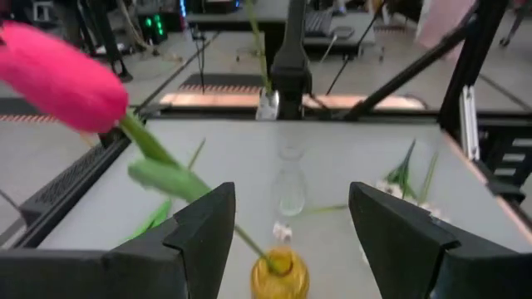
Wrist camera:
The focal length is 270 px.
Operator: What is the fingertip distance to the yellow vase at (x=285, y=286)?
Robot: 17.5cm
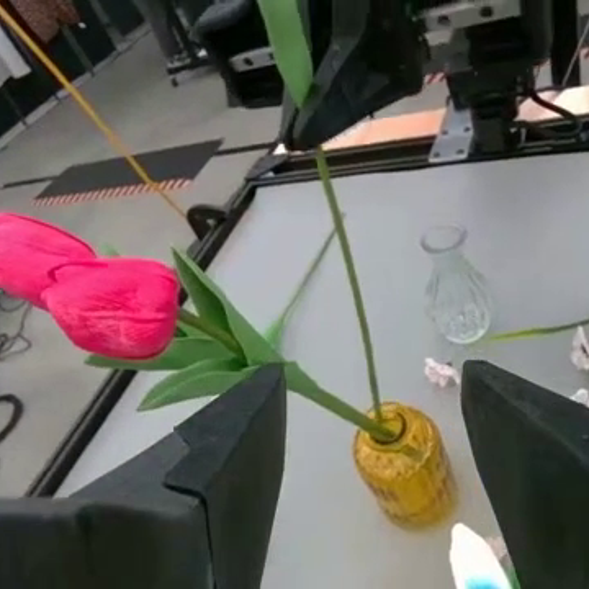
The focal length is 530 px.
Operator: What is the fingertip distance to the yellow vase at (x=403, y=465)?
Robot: 24.5cm
